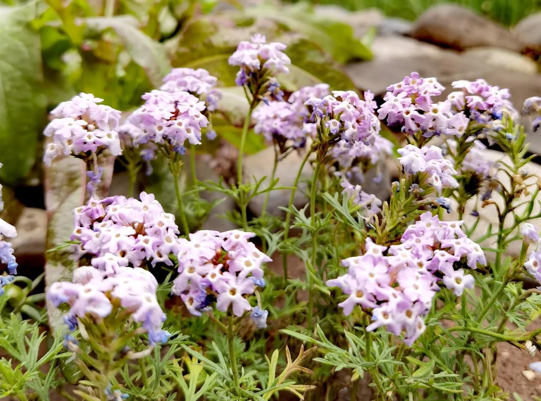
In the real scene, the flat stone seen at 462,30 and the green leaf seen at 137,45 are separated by 446 millimeters, point to point.
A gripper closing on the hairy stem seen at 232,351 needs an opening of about 2 millimeters.
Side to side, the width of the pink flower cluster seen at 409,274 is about 51 millimeters.
